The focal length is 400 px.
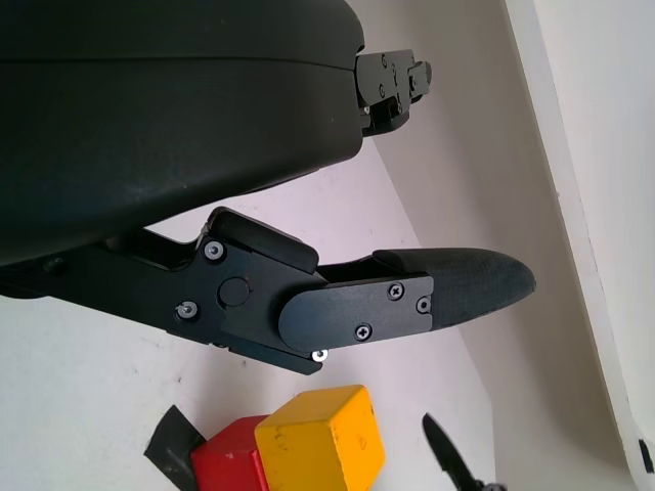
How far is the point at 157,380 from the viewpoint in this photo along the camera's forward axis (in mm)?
143

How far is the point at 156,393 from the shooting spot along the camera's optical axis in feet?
0.466

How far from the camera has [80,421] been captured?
12.0 centimetres

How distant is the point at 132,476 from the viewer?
0.421ft

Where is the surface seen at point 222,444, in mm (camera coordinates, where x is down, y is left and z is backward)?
(74, 39, -147)

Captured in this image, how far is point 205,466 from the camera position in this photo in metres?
0.143

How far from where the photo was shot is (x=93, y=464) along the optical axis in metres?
0.120

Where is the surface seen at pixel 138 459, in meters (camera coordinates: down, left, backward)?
(0.071, 0.062, -0.131)

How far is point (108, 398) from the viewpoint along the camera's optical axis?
0.420 feet

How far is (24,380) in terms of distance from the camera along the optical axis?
4.35 inches

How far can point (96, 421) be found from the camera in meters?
0.123

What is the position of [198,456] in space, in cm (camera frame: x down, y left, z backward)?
(7.7, 4.7, -14.4)
